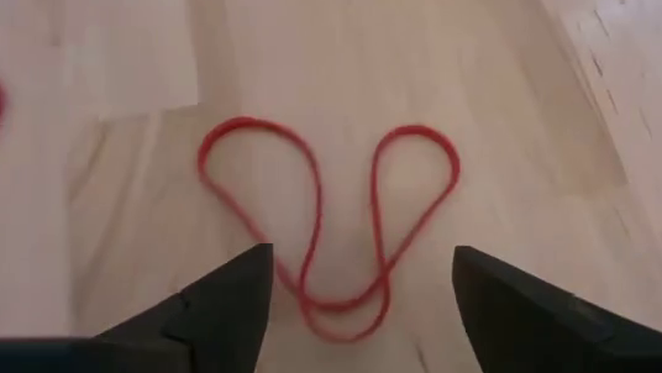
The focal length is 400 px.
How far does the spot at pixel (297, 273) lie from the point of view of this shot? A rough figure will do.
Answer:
approximately 12 centimeters
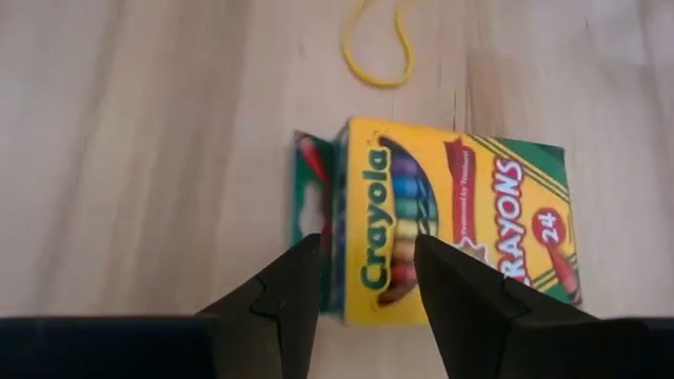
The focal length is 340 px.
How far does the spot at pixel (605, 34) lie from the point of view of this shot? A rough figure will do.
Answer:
approximately 21 centimeters
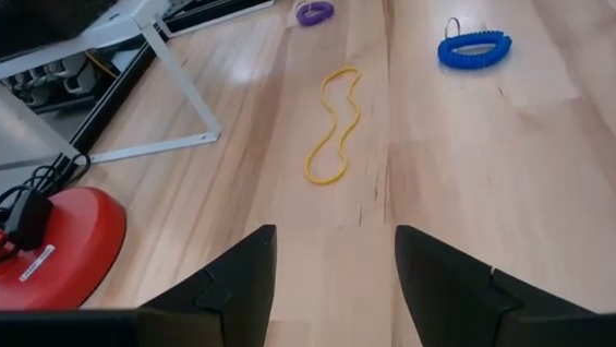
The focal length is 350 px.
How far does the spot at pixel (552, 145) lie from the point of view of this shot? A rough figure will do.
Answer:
approximately 23 centimeters
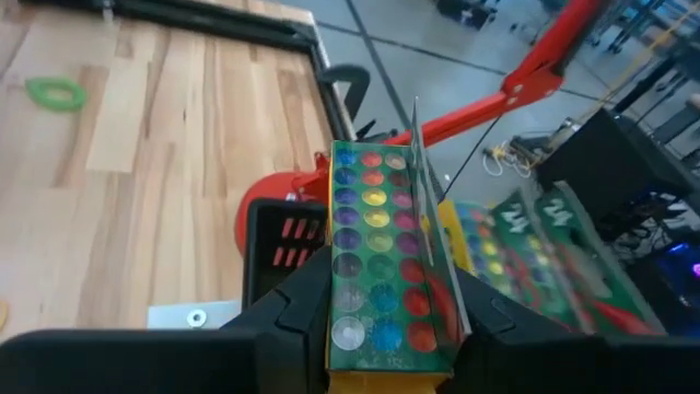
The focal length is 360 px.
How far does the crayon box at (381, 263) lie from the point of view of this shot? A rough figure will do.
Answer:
approximately 9 centimeters
